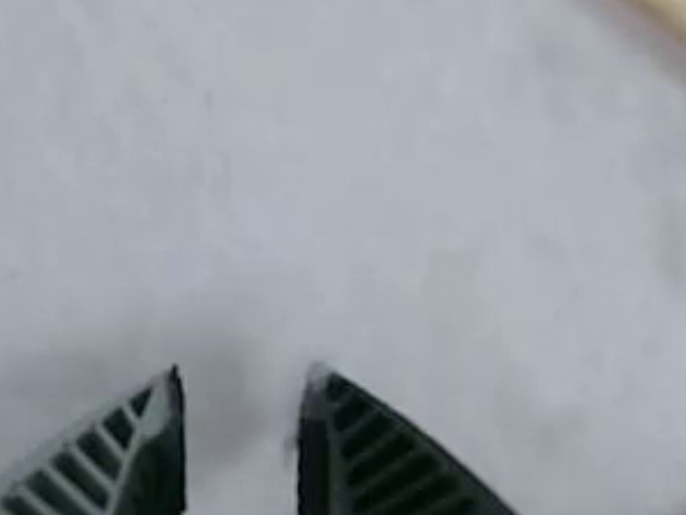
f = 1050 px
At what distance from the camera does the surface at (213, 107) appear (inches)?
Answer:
~5.4 inches.
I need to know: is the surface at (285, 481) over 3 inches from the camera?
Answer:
Yep.
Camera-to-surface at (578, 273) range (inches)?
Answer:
~6.0 inches.
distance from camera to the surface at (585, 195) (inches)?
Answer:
~5.9 inches.
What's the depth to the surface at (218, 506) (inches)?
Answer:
~6.1 inches.
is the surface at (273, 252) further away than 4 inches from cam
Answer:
Yep.
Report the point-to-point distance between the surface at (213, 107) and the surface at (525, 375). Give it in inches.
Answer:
~2.4 inches.
